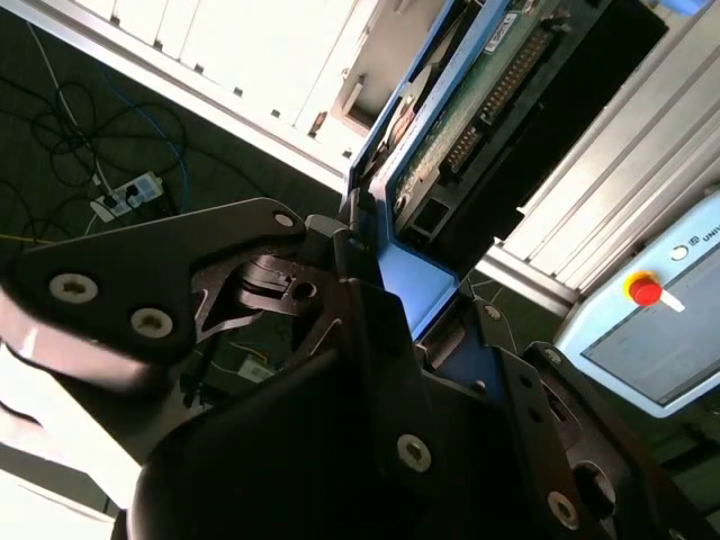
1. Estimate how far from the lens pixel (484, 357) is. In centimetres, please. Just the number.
10.7
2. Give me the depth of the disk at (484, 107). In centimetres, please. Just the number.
11.9
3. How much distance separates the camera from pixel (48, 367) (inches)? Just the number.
2.6
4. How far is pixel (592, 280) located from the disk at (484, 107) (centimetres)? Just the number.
47.4
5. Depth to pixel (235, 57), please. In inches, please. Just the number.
16.0
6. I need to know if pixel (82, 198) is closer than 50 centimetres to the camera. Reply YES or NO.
NO.
